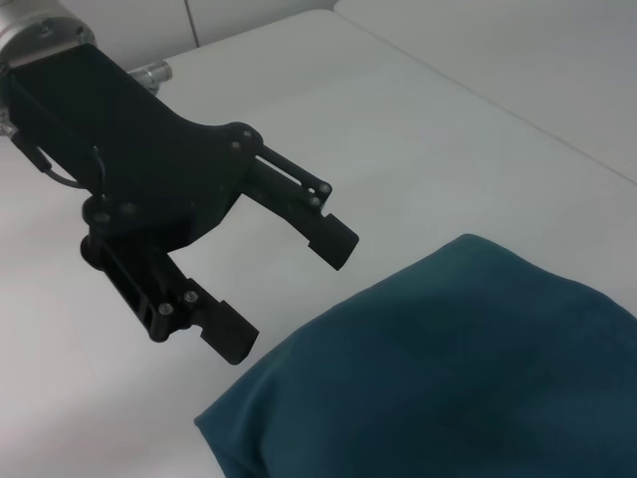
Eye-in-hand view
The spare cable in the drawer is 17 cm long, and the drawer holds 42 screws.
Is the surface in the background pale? Yes, it's pale.
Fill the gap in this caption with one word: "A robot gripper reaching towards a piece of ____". Fabric
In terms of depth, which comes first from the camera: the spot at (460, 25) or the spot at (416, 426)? the spot at (416, 426)
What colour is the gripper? The gripper is black.
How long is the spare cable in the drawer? The spare cable is 17 cm long.
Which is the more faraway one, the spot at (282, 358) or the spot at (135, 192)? the spot at (282, 358)
